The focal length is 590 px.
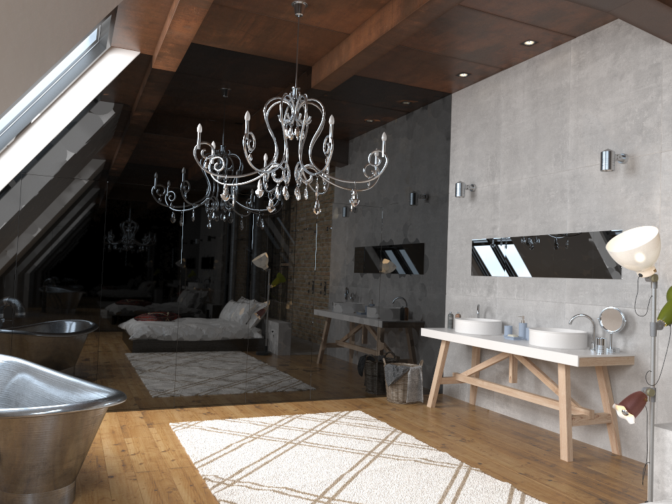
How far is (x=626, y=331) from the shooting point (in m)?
4.39

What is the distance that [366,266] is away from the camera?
6.13m

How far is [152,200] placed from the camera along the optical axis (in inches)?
207

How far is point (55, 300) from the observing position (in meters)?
4.92

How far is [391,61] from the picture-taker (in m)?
5.71

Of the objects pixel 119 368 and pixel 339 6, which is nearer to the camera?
pixel 339 6

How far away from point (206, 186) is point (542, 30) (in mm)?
3224

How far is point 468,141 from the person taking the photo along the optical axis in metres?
6.30

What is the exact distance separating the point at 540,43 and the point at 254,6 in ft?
8.16

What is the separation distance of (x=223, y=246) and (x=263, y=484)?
258cm

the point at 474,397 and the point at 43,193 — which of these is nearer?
the point at 43,193

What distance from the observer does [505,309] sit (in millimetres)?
5618

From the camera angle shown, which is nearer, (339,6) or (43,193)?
(339,6)

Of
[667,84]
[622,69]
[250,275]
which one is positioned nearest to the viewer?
[667,84]

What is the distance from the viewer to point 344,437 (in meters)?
4.53

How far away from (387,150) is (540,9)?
2.18m

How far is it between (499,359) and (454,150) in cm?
245

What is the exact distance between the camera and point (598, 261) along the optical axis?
15.3ft

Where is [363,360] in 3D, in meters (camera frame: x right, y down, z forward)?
(0.28, 1.13, 6.09)

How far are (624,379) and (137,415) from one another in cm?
393

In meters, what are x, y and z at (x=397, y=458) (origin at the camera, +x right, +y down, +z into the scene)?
(0.43, 1.43, 4.06)

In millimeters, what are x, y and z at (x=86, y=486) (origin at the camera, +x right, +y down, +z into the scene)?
(-1426, 1339, 3343)

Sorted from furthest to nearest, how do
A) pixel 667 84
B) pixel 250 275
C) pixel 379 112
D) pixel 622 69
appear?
1. pixel 379 112
2. pixel 250 275
3. pixel 622 69
4. pixel 667 84
